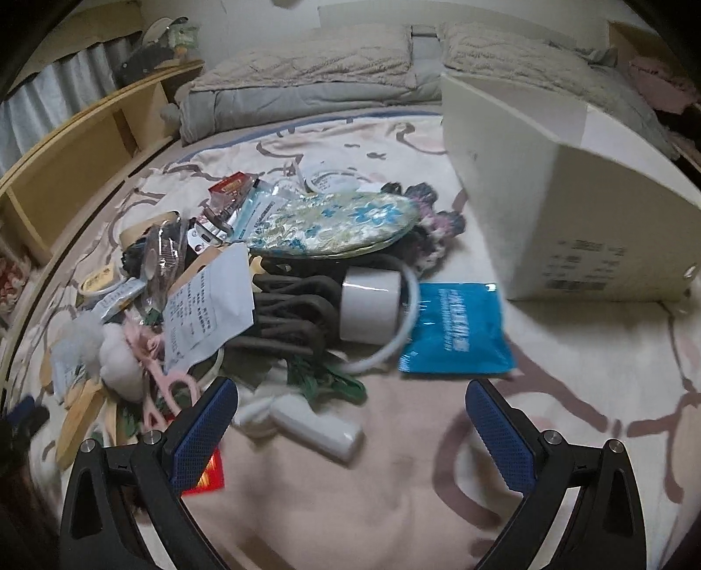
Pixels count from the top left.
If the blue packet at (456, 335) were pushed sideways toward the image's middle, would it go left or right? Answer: Left.
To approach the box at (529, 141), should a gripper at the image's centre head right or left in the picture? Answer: Right.
